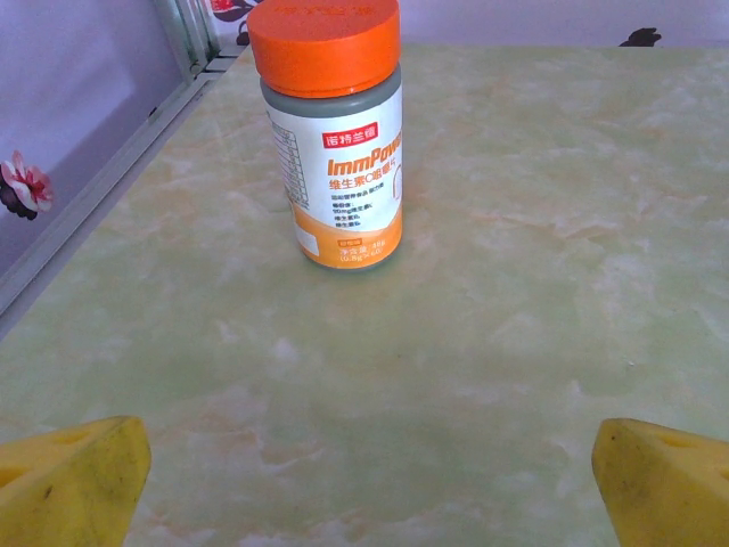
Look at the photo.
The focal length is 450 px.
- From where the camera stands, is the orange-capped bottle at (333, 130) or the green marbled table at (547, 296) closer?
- The orange-capped bottle.
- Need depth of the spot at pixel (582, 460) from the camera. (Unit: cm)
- Looks like 15.3 centimeters.
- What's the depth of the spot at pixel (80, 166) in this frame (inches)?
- Close to 13.2 inches.
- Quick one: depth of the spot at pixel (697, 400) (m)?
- About 0.164 meters.
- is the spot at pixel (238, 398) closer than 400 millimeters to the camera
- yes
